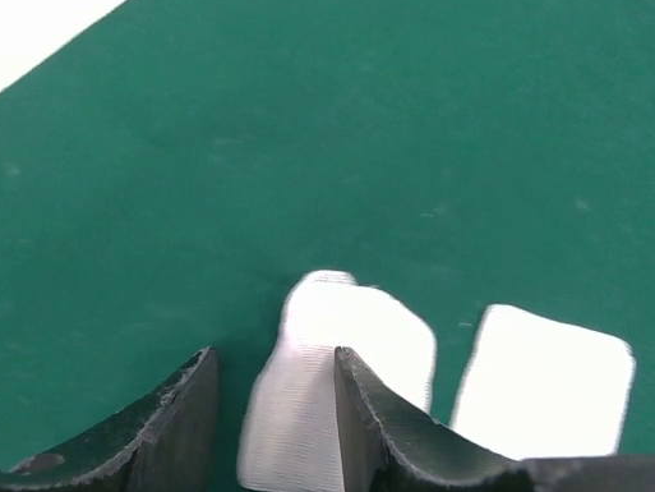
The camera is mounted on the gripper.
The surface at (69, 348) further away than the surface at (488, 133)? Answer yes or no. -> No.
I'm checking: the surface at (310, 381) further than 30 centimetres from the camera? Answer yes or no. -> No.
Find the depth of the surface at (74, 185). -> 15.8 centimetres.
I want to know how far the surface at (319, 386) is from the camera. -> 15.0 centimetres.
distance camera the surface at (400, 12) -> 18.0 centimetres.
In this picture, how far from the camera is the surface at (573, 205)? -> 17.0 centimetres.
